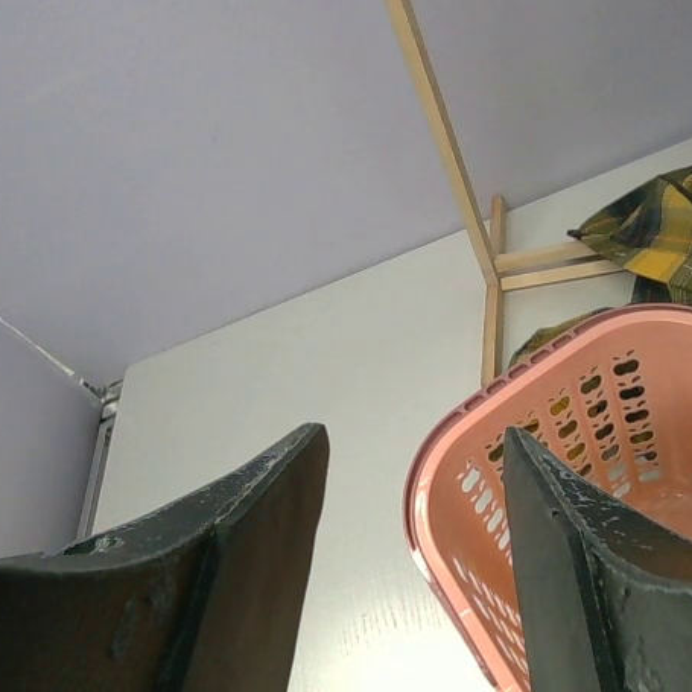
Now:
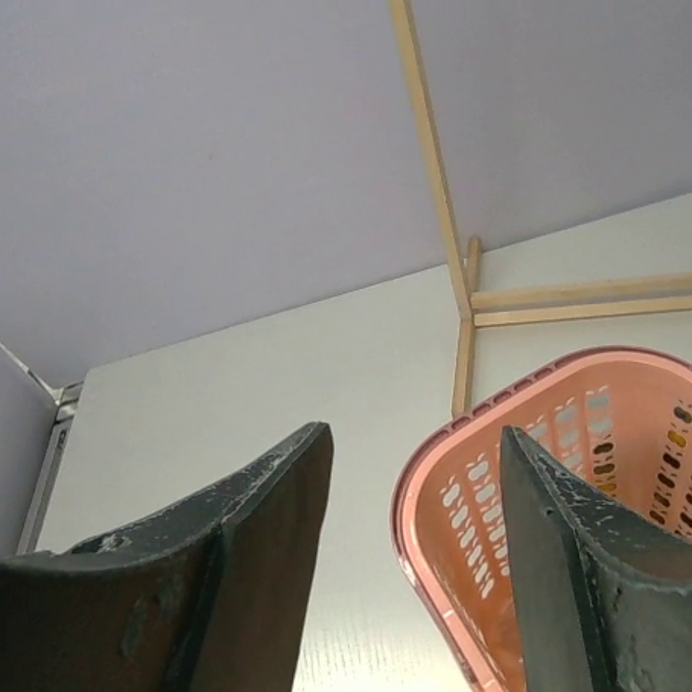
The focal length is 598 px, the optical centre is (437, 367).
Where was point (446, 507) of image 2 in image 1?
[466, 492]
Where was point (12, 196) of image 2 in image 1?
[28, 203]
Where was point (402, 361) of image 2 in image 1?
[429, 333]
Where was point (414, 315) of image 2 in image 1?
[439, 284]
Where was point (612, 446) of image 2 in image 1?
[647, 413]
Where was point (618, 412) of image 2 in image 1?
[650, 377]
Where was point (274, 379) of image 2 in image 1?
[302, 362]
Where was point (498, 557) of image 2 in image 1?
hidden
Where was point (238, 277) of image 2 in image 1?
[258, 261]
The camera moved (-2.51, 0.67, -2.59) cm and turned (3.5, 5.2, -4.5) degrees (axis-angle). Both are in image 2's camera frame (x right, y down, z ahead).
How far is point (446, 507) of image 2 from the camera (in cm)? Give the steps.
Match in image 1: (466, 492)
Lens distortion: small
Without the rotation = (466, 492) rotated by (-3.5, -5.2, 4.5) degrees = (400, 531)
Disparity in x = 400 - 446 = -46 px
Pixels from centre = 400 - 437 = -37 px
Depth = (focal length · move right - pixels from centre · move ahead) / disparity = (598 · (-2.51) - (-37) · (-2.59)) / (-46) = (-1500.98 - 95.83) / (-46) = -1596.81 / (-46) = 34.7 cm
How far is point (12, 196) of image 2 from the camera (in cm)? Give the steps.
Match in image 1: (28, 203)
Lens distortion: small
Without the rotation = (28, 203) rotated by (-3.5, -5.2, 4.5) degrees = (-35, 197)
Disparity in x = -35 - 12 = -47 px
Pixels from centre = -35 - 437 = -472 px
Depth = (focal length · move right - pixels from centre · move ahead) / disparity = (598 · (-2.51) - (-472) · (-2.59)) / (-47) = (-1500.98 - 1222.48) / (-47) = -2723.46 / (-47) = 57.9 cm
